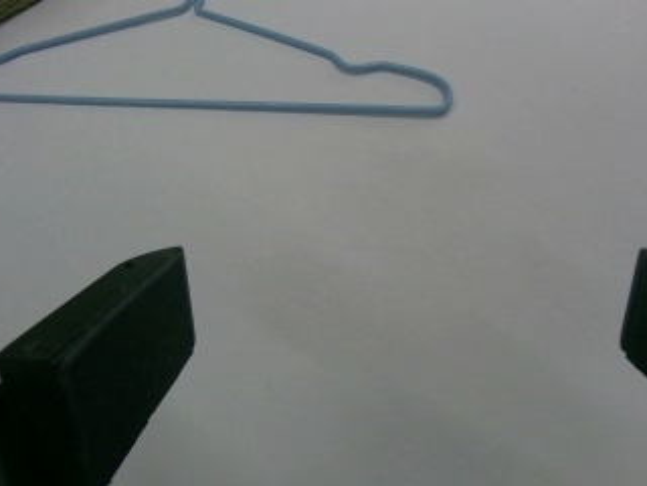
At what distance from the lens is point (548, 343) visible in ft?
0.550

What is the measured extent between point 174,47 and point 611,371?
0.327m

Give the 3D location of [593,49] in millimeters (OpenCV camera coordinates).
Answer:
(161, -116, 248)

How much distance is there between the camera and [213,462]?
17.0 centimetres

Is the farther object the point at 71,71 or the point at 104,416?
the point at 71,71

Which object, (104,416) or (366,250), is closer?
(104,416)

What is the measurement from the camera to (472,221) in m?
0.203

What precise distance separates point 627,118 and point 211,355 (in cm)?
23.9

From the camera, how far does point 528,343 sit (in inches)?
6.66

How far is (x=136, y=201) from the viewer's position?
249mm

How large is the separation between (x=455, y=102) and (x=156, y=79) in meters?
0.197

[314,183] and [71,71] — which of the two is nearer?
[314,183]

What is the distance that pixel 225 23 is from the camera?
324 millimetres

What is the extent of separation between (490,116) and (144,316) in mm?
215

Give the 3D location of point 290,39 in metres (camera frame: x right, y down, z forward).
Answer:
(-0.022, -0.138, 0.301)

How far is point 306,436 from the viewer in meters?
0.169

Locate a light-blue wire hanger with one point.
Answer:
(187, 102)

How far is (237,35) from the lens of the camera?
1.028 feet
